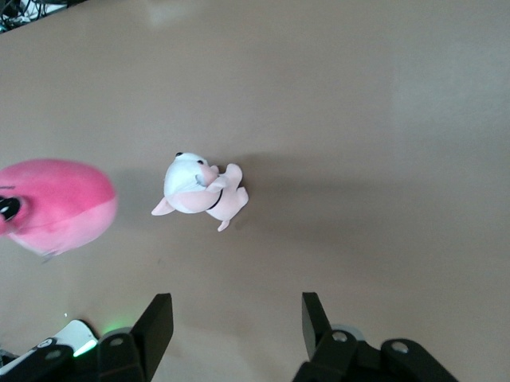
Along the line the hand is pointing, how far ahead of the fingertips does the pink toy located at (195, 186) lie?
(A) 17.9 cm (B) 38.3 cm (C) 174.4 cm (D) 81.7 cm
B
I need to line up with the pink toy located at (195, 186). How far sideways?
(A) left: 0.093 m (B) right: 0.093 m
A
